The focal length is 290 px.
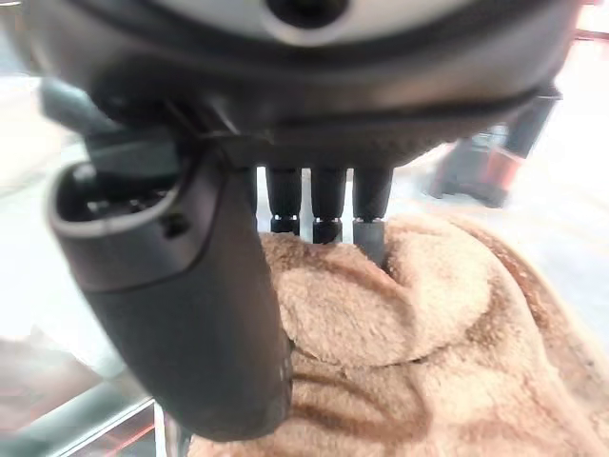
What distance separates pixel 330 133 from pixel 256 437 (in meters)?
0.079

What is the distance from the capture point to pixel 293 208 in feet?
0.418

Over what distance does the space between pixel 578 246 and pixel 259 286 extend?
0.287 m

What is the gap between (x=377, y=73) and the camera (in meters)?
0.047

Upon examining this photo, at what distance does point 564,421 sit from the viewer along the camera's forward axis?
0.305 feet

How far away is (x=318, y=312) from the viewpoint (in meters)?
0.079

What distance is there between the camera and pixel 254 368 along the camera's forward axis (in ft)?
0.212

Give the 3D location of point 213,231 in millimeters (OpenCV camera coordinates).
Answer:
(-15, -1, 49)

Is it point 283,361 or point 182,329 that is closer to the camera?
point 182,329

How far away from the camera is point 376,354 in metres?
0.077

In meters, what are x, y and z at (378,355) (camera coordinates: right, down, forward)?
(0.020, 0.032, 0.077)

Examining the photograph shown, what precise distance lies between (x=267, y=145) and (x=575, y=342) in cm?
12.6

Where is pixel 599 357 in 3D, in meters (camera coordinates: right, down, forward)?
(0.104, 0.042, 0.099)

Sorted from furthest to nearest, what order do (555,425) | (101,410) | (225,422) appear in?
(101,410) → (555,425) → (225,422)

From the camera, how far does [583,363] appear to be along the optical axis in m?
0.100

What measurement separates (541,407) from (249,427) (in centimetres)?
9.4

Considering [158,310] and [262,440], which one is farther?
[262,440]

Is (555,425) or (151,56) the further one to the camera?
(555,425)

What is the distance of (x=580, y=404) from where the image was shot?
3.78 inches

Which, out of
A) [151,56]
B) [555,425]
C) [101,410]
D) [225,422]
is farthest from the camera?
[101,410]

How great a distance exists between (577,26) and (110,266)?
86mm

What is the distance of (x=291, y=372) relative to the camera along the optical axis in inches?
3.06
